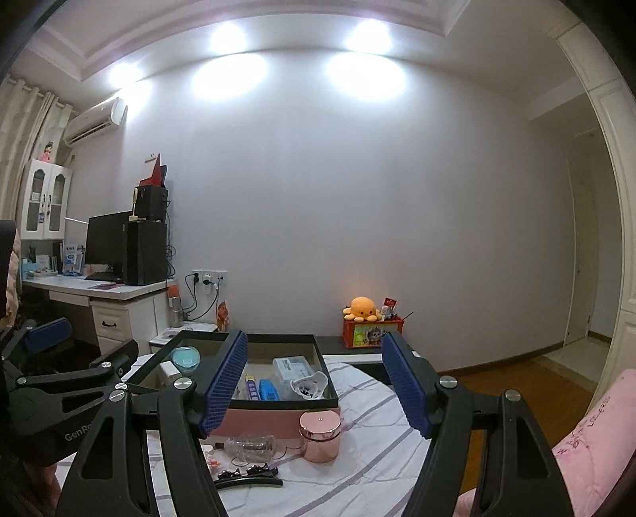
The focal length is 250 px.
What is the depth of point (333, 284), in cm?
150.5
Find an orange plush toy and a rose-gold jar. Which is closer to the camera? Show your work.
Orange plush toy: at (363, 309), depth ≈ 130.9 cm
Rose-gold jar: at (318, 426), depth ≈ 21.9 cm
Comparison: 21.9 < 130.9
Closer to the camera: rose-gold jar
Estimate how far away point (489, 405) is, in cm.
6.1
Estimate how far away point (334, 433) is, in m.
0.213
